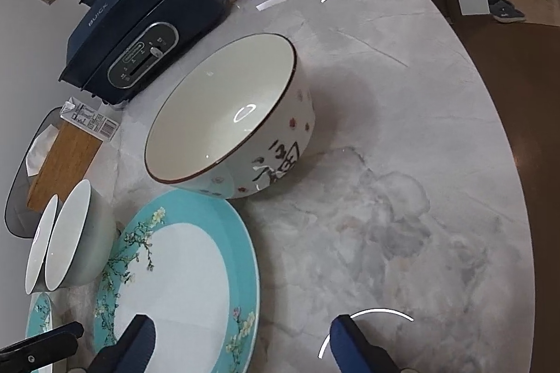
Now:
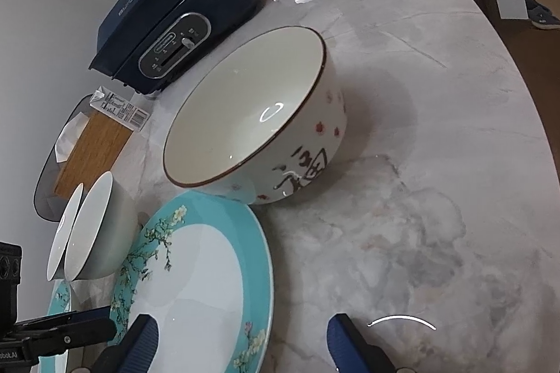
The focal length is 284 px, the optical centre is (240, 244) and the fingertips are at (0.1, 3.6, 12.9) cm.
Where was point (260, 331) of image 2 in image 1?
[249, 314]
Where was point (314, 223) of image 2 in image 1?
[290, 212]
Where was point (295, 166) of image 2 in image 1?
[271, 159]
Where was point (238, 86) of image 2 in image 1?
[212, 90]
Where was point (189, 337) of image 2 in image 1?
[179, 330]
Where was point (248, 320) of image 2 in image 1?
[236, 306]
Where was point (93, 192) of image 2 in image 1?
[70, 200]
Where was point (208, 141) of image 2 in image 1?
[185, 142]
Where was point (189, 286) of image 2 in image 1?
[174, 283]
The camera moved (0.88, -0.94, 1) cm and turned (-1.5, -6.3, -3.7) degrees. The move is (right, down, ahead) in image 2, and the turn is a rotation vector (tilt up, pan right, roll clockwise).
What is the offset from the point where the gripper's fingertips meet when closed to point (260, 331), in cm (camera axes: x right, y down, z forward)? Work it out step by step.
Same point in image 1: (249, 314)
Lens distortion: small
Without the rotation = (249, 314) rotated by (1.5, 6.3, 3.7) degrees = (276, 308)
Disparity in y = 308 - 331 = -23 px
Pixels from centre = 308 - 244 = 64 px
Depth = (focal length * move down - pixels from centre * move ahead) / disparity = (284 * (-0.94) - 64 * 1) / (-23) = (-266.96 - 64) / (-23) = -330.96 / (-23) = 14.4 cm
Right of the camera ≈ 1.1 cm
Down from the camera ≈ 4.6 cm
Offset = (right, down, depth) - fingertips = (1.1, 4.6, 14.4) - (0.1, 3.6, 12.9) = (1.0, 1.0, 1.5) cm
Would the fingertips close on that exact spot? maybe
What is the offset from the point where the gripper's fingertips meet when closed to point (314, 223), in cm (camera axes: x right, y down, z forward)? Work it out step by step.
Same point in image 1: (290, 212)
Lens distortion: small
Without the rotation = (290, 212) rotated by (1.5, 6.3, 3.7) degrees = (325, 208)
Disparity in y = 208 - 223 = -15 px
Pixels from centre = 208 - 244 = -36 px
Depth = (focal length * move down - pixels from centre * move ahead) / disparity = (284 * (-0.94) - (-36) * 1) / (-15) = (-266.96 - (-36)) / (-15) = -230.96 / (-15) = 15.4 cm
Right of the camera = (x - centre x) * depth / focal length = (314 - 240) * 15.4 / 284 = 4.0 cm
Down from the camera = (y - centre y) * depth / focal length = (223 - 244) * 15.4 / 284 = -1.1 cm
Offset = (right, down, depth) - fingertips = (4.0, -1.1, 15.4) - (0.1, 3.6, 12.9) = (3.9, -4.7, 2.5) cm
Would the fingertips close on that exact spot? no
